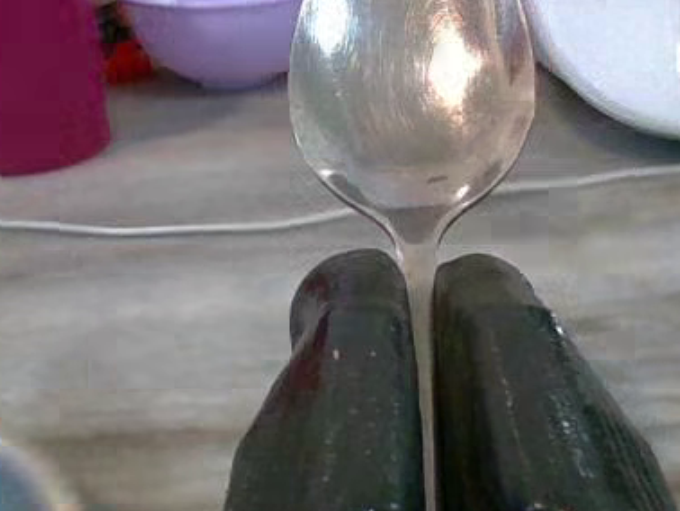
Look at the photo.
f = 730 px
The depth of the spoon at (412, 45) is 12.1 centimeters.
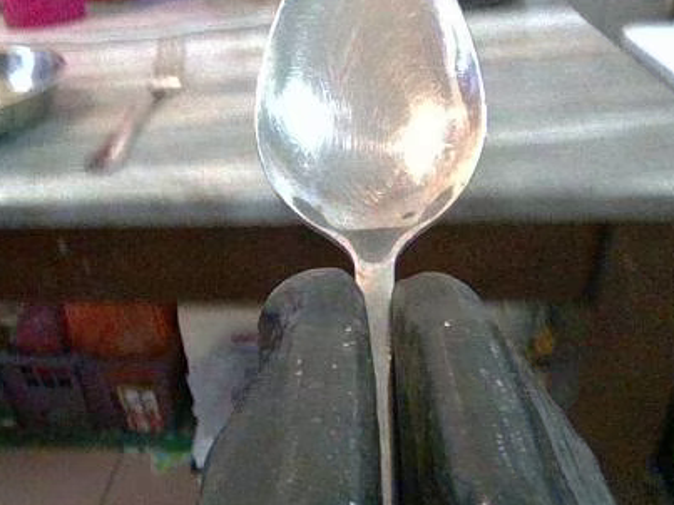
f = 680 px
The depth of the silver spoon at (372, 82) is 12.1 centimeters.
